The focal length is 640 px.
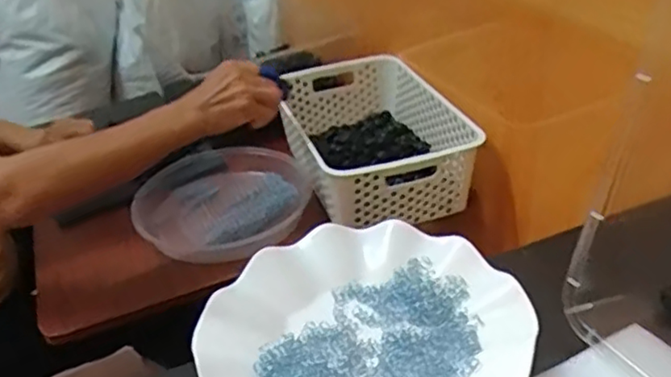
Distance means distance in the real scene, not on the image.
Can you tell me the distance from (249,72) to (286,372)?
19.64 inches

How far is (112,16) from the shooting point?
174.0 centimetres

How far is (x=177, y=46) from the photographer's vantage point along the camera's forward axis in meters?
1.680

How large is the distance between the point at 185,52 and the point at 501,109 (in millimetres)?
1156

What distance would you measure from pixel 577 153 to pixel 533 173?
0.186ft

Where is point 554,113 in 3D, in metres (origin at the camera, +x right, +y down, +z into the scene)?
(0.262, -0.089, 0.767)

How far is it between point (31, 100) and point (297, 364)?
1671 millimetres

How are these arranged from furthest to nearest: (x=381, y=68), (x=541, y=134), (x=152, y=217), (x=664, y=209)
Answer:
(x=381, y=68)
(x=152, y=217)
(x=541, y=134)
(x=664, y=209)

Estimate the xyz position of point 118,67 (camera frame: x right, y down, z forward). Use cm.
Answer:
(-57.9, -32.3, 170.7)

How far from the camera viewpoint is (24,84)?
67.11 inches

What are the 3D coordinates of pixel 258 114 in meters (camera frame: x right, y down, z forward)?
(-0.093, -0.089, 0.772)

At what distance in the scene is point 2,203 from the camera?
0.650 metres

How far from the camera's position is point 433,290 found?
1.312 feet

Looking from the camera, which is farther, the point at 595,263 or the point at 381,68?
the point at 381,68

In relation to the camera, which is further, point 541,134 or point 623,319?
point 541,134

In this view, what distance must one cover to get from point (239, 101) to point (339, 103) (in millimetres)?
297

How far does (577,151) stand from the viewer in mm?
775

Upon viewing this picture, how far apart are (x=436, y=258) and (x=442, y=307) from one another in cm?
4.2

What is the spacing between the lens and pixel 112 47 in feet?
5.439

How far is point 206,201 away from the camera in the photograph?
91.5cm

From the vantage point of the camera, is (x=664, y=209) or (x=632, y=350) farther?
(x=664, y=209)

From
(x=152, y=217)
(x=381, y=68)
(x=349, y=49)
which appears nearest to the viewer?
(x=152, y=217)

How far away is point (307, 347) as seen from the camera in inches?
14.76
